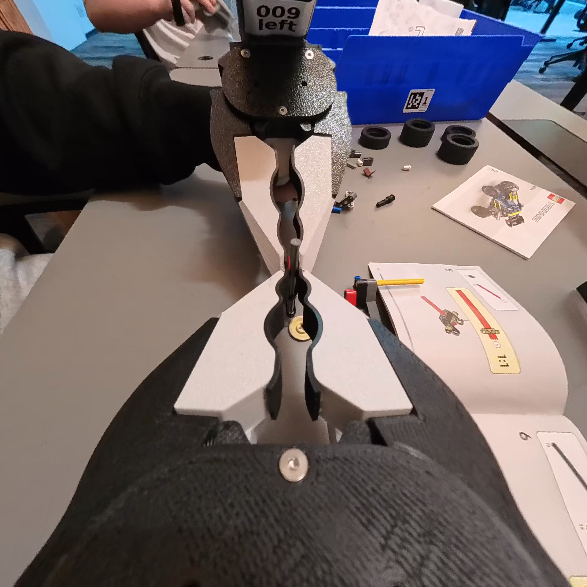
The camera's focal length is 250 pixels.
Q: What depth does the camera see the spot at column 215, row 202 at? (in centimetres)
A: around 27.6 cm
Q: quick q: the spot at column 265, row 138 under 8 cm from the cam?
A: no
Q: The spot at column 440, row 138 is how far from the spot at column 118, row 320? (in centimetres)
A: around 48.1 cm
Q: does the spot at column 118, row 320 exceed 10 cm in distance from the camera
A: yes
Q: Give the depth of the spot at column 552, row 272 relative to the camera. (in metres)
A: around 0.228 m
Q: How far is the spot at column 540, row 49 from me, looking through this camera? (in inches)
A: around 134.6 in
